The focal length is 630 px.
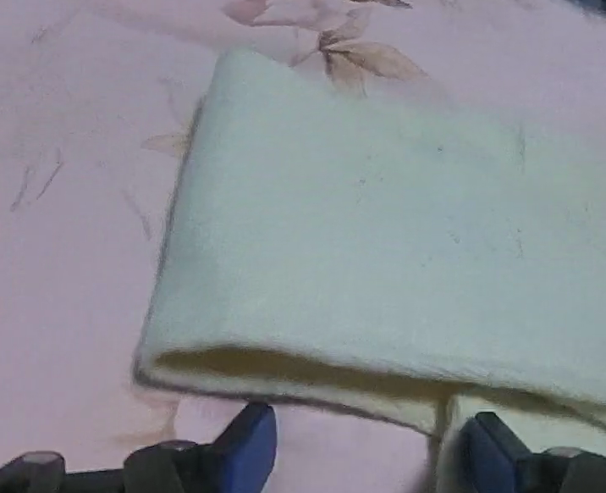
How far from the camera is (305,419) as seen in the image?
5.90 inches

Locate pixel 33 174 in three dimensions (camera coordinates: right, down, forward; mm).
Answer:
(-86, -23, 187)

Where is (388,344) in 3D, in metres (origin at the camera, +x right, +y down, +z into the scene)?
(0.021, 0.024, 0.151)

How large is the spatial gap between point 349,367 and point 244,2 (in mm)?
200

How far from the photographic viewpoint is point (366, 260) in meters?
0.173

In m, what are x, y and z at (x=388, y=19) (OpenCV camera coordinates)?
(0.042, -0.116, 0.304)

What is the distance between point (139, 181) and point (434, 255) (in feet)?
0.311

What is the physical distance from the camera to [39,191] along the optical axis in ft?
0.602

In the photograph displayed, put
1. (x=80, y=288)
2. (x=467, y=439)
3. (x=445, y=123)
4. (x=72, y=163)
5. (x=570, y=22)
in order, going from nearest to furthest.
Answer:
(x=467, y=439)
(x=80, y=288)
(x=72, y=163)
(x=445, y=123)
(x=570, y=22)

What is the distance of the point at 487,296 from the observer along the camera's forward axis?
172 millimetres

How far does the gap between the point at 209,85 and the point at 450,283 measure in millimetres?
122

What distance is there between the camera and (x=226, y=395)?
15.1 cm

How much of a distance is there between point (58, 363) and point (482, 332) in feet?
0.357

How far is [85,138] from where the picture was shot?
204mm

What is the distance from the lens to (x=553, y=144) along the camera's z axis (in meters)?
0.263

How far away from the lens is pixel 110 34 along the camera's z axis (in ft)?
0.820

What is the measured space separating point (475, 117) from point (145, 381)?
18.2cm

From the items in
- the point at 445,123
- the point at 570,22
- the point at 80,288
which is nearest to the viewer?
the point at 80,288

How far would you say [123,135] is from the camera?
0.209m

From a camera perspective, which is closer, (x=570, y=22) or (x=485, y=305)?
(x=485, y=305)

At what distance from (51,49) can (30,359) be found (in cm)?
14.6

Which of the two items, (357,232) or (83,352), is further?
(357,232)

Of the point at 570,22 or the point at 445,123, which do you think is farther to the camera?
the point at 570,22
